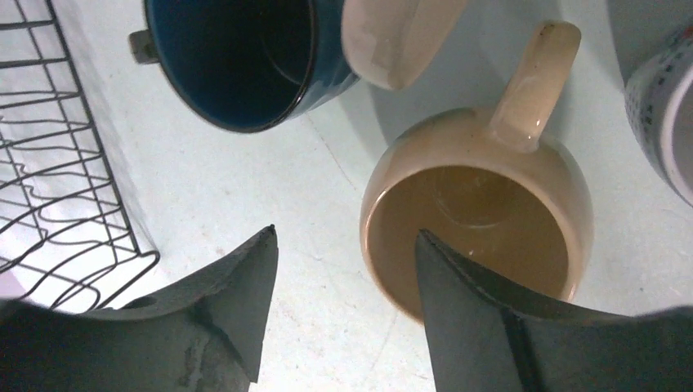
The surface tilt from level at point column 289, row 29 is 4 deg.
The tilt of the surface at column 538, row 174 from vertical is 27 deg.
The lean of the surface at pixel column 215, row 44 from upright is 1 deg.
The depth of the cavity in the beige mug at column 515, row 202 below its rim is 8.4cm.
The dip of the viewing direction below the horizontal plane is 56 deg.
